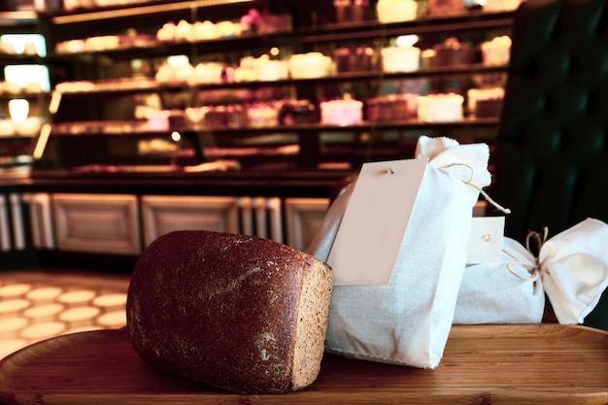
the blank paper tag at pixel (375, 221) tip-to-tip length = 14.6 centimetres.
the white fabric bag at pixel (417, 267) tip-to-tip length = 24.6 centimetres.
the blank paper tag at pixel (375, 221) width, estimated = 6.7 centimetres.
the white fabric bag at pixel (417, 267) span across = 15.4 centimetres.
